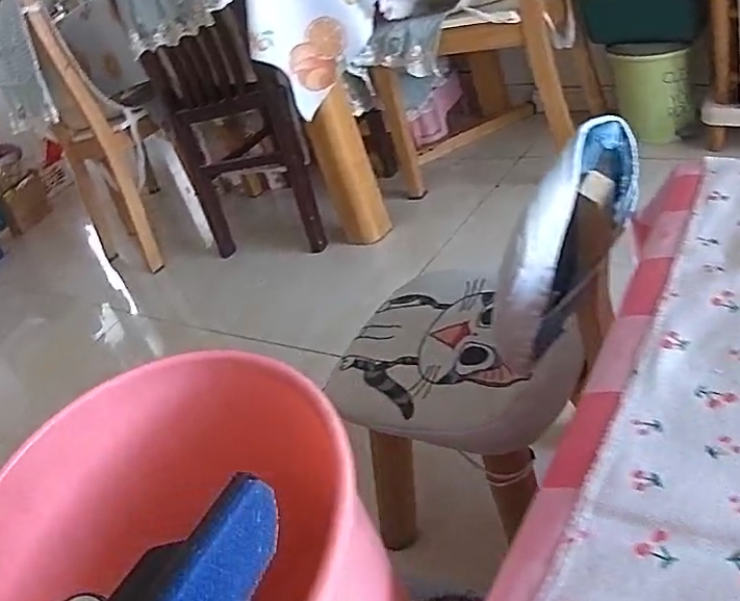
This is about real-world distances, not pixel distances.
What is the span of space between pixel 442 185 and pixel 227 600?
1.565 m

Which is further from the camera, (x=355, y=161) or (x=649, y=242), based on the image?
(x=355, y=161)

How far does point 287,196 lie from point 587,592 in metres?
1.758

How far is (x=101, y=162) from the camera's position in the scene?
1.739m

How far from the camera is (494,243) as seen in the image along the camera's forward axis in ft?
4.278

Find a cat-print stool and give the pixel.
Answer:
(443, 371)

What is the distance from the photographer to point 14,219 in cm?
280.3

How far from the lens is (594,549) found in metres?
0.209

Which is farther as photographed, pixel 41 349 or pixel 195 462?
pixel 41 349

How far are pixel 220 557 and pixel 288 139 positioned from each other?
137.0 centimetres

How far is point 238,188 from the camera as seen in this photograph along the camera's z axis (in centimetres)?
202.0

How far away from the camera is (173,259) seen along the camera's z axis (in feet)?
6.035

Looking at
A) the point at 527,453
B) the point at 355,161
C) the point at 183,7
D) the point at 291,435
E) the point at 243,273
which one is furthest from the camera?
the point at 243,273

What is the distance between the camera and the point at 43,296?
206.2 centimetres

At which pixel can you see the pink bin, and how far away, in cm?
(101, 471), 31.6 cm

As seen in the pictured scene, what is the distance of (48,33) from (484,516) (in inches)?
58.81

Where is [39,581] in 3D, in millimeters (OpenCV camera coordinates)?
(-180, 141, 277)

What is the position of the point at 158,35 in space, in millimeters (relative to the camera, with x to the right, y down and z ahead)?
(-478, -554, 1243)

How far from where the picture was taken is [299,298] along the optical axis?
1396mm
